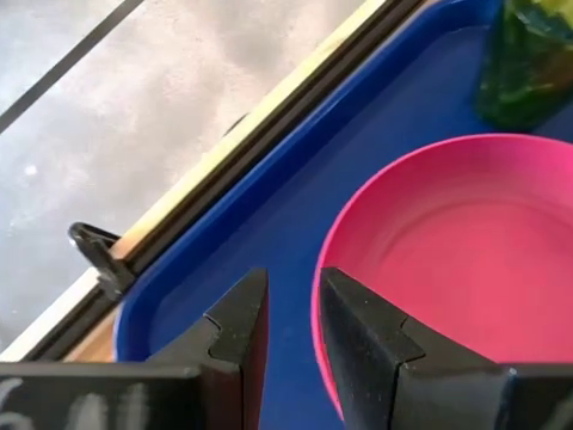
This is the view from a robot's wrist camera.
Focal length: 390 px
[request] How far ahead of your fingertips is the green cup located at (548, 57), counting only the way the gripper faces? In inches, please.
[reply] Close to 6.1 inches.
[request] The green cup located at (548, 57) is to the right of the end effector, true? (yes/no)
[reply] yes
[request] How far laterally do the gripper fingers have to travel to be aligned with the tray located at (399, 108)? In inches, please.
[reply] About 4.2 inches right.
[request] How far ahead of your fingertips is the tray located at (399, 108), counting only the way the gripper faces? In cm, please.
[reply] Looks like 25.0 centimetres.
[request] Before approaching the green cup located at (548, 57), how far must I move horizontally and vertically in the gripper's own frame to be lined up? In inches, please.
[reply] It's 6.4 inches right and 2.7 inches up in the gripper's frame.
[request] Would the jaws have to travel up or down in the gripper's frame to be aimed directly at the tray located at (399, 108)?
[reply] In the gripper's frame, pointing straight at the tray located at (399, 108) requires the gripper to move up.
